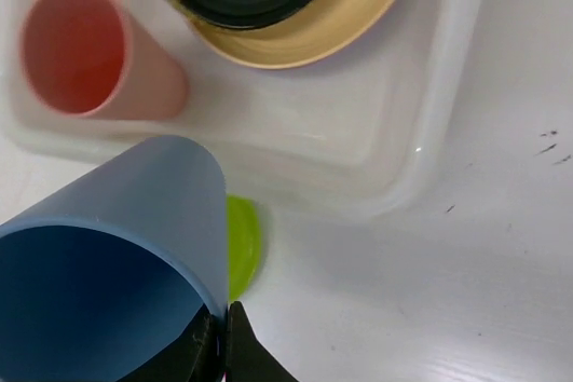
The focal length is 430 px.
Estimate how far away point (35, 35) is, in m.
0.290
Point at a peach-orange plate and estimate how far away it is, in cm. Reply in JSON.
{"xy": [328, 25], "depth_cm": 32.2}
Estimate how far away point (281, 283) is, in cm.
40.0
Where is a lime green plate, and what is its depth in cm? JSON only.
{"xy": [244, 224], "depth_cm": 38.7}
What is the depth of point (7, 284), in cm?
14.8
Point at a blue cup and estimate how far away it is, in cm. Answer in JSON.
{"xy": [76, 290], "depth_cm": 18.3}
